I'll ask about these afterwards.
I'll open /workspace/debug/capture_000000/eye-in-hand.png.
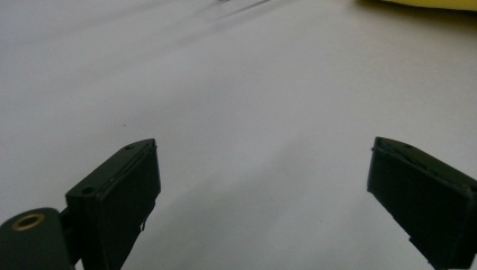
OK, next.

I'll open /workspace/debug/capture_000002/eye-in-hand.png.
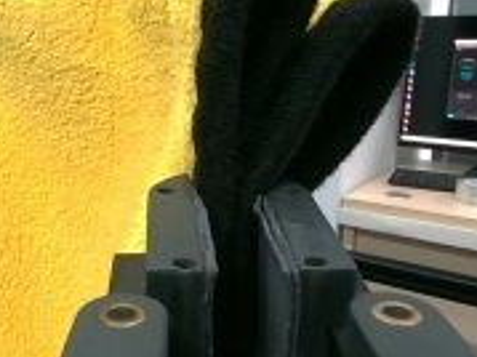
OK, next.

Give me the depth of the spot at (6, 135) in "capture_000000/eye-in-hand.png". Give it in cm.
14.1 cm.
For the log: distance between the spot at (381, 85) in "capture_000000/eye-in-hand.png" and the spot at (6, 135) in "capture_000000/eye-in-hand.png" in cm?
25.3 cm.
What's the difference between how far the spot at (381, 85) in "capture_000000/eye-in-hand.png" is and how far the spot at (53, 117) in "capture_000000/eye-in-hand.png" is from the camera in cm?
3.8 cm.
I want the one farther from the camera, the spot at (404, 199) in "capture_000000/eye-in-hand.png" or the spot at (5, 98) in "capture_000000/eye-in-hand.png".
The spot at (5, 98) in "capture_000000/eye-in-hand.png".
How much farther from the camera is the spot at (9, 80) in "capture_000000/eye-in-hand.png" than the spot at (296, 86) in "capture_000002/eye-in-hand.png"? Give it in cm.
6.3 cm.
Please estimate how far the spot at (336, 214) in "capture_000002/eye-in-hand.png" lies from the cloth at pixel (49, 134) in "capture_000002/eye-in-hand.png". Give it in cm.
125.8 cm.
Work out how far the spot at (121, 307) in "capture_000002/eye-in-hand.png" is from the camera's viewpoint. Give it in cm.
7.0 cm.
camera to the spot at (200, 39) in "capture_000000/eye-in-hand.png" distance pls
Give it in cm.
20.2 cm.
